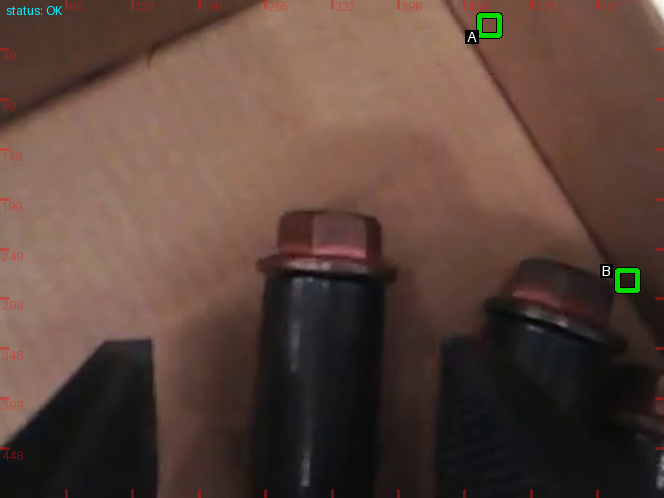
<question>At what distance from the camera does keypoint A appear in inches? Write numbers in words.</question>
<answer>six inches</answer>
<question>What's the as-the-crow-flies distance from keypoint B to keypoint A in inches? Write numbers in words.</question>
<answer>two inches</answer>
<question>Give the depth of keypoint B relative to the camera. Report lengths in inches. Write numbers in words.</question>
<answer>six inches</answer>
